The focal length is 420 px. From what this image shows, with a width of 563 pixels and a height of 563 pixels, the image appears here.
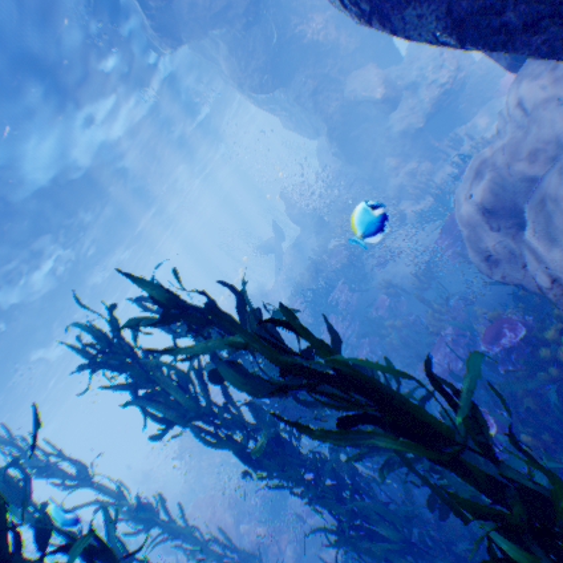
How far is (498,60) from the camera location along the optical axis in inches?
289

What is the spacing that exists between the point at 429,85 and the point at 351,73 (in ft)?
14.8

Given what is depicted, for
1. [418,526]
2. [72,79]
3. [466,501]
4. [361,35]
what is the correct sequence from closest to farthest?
[466,501]
[418,526]
[72,79]
[361,35]

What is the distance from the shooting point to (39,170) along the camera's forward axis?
14.2 metres

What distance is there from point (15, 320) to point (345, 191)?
17.7 metres

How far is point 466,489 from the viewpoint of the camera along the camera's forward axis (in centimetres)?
388

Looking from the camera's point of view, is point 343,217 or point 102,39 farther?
point 343,217

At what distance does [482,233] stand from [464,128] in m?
13.0

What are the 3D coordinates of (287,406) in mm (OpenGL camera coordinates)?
(122, -2260, -8063)

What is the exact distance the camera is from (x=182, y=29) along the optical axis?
49.0 feet

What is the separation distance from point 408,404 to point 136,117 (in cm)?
1966

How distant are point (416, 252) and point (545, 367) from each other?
9032mm

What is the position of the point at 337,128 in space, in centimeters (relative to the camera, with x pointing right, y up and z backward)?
(277, 752, -2002)

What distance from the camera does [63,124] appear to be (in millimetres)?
13693

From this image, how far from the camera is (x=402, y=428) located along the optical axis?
2739 mm

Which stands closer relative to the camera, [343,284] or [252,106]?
[343,284]

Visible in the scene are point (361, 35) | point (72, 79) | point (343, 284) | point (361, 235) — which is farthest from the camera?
point (361, 35)

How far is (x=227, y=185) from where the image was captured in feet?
243

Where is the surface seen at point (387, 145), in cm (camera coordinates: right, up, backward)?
(483, 625, -1874)

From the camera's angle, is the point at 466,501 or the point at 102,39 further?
the point at 102,39

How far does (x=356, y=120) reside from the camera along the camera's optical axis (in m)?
20.3

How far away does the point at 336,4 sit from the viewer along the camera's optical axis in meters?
4.76

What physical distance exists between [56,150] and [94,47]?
3802 mm
